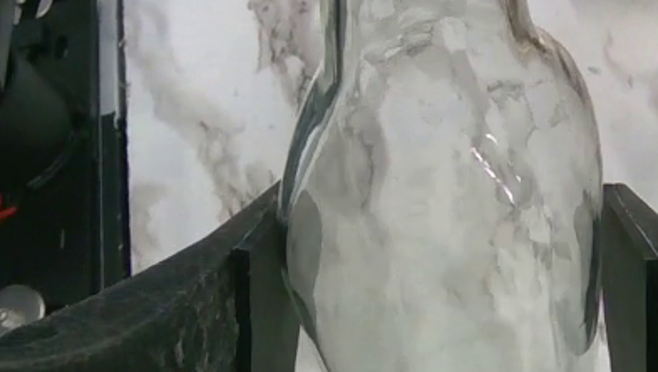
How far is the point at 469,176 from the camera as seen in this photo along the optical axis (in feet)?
0.334

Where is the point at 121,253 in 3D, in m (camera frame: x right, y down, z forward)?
(-0.094, 0.030, 0.371)

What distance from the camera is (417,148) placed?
10.2cm

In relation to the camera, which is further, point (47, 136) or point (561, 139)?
point (47, 136)

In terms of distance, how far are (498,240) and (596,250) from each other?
3.2 centimetres

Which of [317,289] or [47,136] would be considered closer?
[317,289]

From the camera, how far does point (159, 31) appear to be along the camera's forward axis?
1.389 ft

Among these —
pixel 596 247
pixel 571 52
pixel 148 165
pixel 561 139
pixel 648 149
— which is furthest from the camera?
pixel 148 165

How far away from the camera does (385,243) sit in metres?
0.111

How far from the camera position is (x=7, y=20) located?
0.309 metres

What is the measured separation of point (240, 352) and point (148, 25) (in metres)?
0.353

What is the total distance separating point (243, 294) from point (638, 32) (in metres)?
0.325

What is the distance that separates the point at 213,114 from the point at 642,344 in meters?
0.322

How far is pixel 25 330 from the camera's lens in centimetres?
8.6

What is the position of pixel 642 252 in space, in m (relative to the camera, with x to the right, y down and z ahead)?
(0.044, 0.010, 0.097)

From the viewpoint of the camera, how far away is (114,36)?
42.4 centimetres

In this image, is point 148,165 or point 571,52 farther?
point 148,165

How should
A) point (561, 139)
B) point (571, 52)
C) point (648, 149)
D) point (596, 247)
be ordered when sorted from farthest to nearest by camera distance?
point (571, 52), point (648, 149), point (596, 247), point (561, 139)

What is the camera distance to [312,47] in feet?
1.308

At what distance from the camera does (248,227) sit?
12.0 cm

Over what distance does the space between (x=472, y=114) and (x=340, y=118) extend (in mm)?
19

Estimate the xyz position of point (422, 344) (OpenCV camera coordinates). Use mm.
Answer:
(15, 24, 115)
